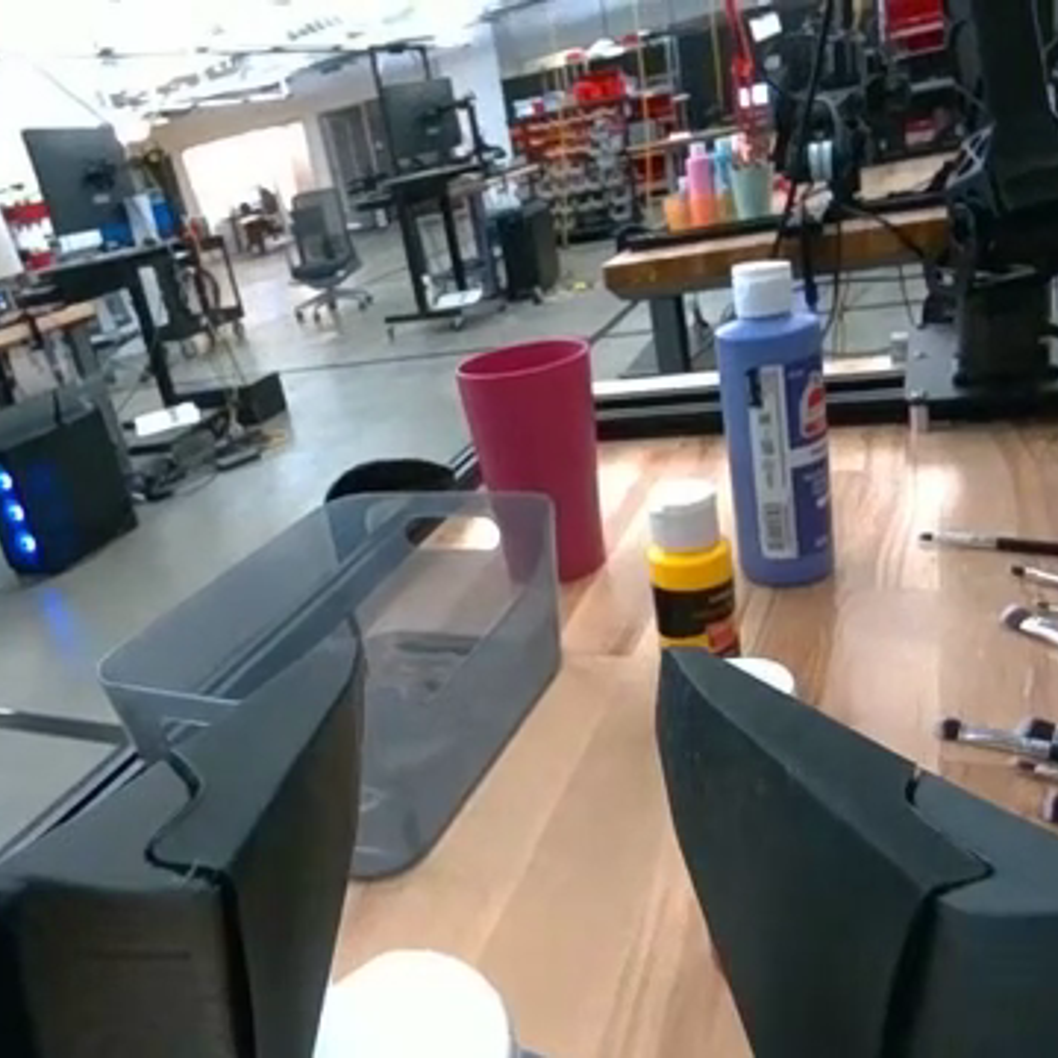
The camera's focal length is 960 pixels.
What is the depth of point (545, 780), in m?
0.39
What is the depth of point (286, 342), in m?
5.71
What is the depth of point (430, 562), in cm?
50.7
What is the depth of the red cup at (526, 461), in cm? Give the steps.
Real span ≈ 6.5 cm
Opposite edges: (481, 465), (595, 457)
Span in pixels = √((595 - 481)² + (465 - 457)²) = 114 px
Depth = focal length · real span / span in pixels = 960 · 6.5 / 114 = 54.7 cm
